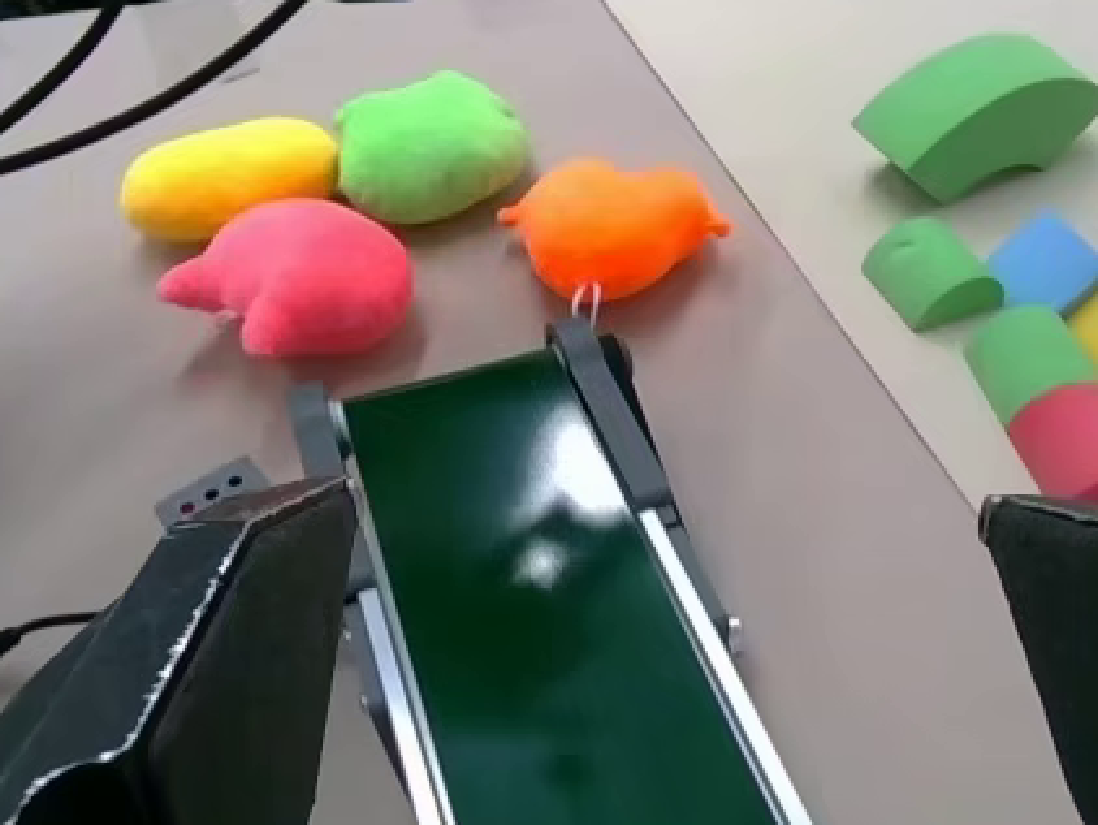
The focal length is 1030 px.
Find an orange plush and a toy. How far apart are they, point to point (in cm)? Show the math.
Orange plush: pixel (604, 227), depth ~ 45.2 cm
Toy: pixel (316, 279), depth ~ 42.0 cm
Difference in the image plane ~ 12.1 cm
Depth difference = 45.2 - 42.0 = 3.2 cm
Total distance = sqrt(difference in the image plane**2 + depth difference**2) = sqrt(12.1**2 + 3.2**2) = 12.5 cm
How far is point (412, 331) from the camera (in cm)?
46.9
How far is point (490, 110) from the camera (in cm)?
51.2
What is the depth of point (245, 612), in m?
0.071
